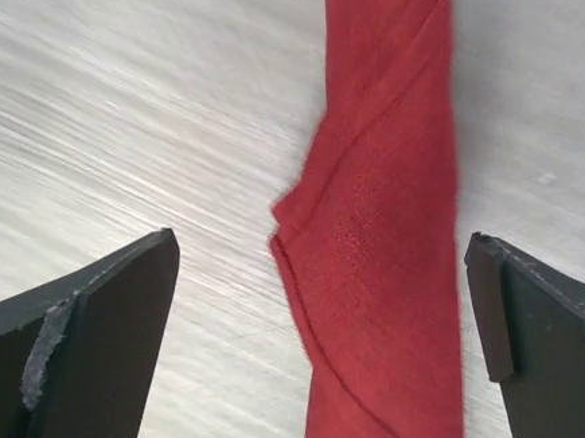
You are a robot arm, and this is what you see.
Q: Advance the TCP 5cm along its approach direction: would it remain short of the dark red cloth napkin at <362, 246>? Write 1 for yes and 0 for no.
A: 0
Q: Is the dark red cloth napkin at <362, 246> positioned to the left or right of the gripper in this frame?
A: right
